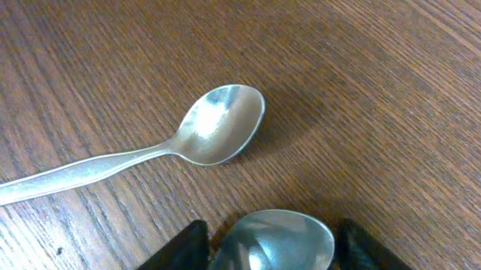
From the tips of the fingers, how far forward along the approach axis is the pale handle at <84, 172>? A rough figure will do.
2 cm
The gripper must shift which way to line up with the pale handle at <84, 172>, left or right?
Left
